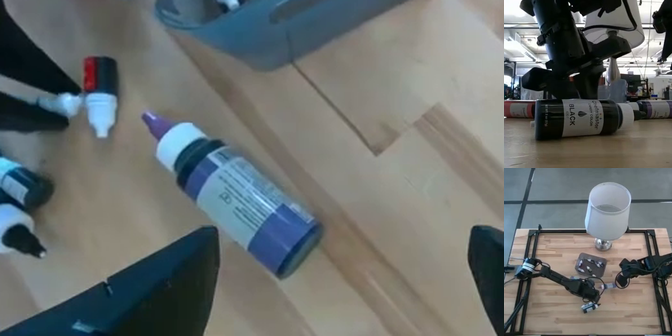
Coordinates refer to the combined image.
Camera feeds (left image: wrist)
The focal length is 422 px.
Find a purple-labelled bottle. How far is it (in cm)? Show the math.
Location: (242, 200)
Edges: (203, 209), (247, 159)
Size in pixels = √((247 − 203)² + (209 − 159)²) = 67 px
Real size ≈ 3.4 cm
Depth = focal length × real size ÷ size in pixels = 422 × 3.4 ÷ 67 = 21.4 cm
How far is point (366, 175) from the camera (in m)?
0.23
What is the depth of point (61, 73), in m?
0.26
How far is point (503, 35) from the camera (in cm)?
21.6
